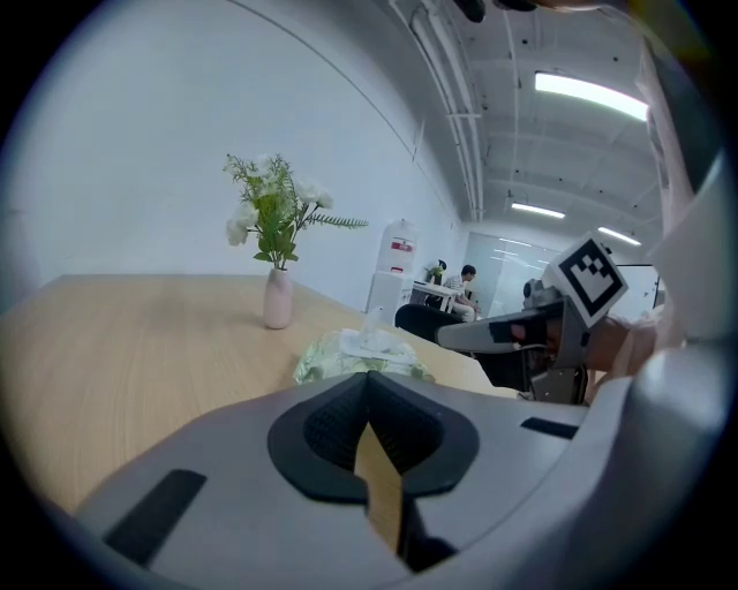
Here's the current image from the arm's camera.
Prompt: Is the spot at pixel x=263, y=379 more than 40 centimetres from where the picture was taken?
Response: no

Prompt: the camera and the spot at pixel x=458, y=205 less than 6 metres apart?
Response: yes

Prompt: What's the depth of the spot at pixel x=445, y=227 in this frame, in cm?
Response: approx. 310.6 centimetres

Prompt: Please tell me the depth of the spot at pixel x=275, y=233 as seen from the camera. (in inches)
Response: approx. 10.3 inches

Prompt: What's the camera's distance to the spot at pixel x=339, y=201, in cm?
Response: approx. 103.1 centimetres

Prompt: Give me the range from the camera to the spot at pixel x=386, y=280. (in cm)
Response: approx. 148.0 centimetres

